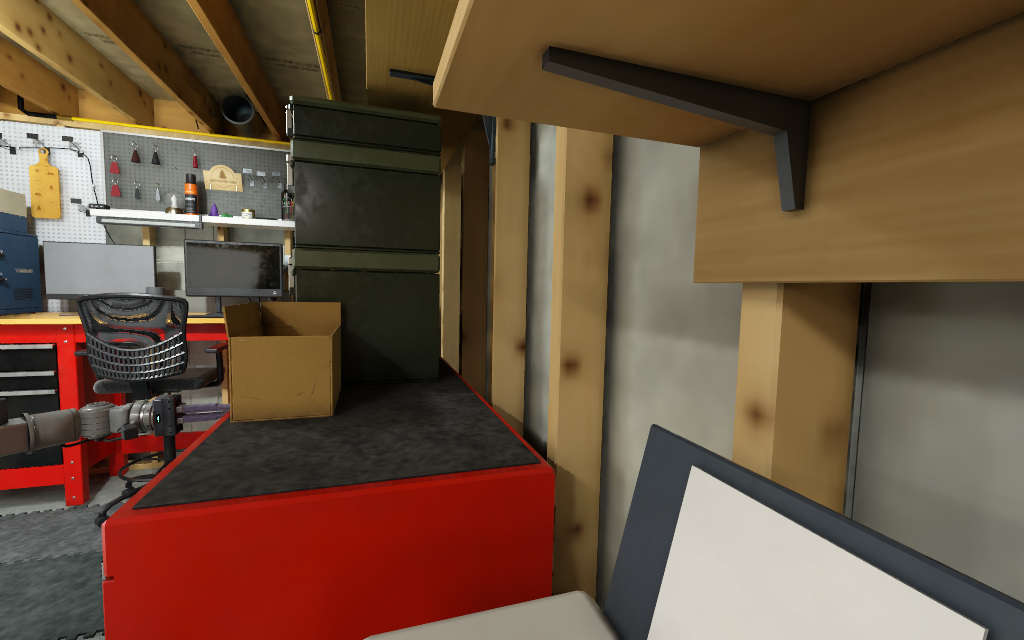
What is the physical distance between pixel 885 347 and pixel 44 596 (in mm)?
2769

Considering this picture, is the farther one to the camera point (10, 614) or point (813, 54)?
point (10, 614)

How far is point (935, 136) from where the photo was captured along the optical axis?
228 millimetres

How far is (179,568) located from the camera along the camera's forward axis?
48.1 centimetres

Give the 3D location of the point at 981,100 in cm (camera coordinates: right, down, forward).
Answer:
(22.9, -10.7, 21.1)

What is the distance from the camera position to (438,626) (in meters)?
0.28

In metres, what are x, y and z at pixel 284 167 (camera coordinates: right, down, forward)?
(-1.592, -1.067, 3.018)

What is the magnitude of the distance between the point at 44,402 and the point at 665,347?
3250 mm

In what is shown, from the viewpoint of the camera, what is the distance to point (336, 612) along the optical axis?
538mm

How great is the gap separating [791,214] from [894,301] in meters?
0.12

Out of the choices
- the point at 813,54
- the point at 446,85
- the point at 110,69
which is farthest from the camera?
the point at 110,69

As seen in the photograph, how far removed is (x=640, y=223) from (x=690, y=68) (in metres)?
0.42

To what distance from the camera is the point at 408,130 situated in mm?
1070

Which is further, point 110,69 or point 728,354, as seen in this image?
point 110,69

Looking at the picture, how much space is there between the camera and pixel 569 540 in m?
0.74

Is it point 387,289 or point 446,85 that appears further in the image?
point 387,289

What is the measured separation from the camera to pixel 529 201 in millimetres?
1117

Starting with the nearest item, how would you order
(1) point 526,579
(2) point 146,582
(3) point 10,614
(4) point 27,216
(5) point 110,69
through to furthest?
(2) point 146,582
(1) point 526,579
(3) point 10,614
(5) point 110,69
(4) point 27,216

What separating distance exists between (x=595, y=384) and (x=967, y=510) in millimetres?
467

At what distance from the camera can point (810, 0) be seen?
19.2 centimetres

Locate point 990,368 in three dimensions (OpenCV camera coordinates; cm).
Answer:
(31.9, 3.2, 28.8)

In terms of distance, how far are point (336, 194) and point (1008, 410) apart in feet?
3.65

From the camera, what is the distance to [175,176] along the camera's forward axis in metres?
2.83
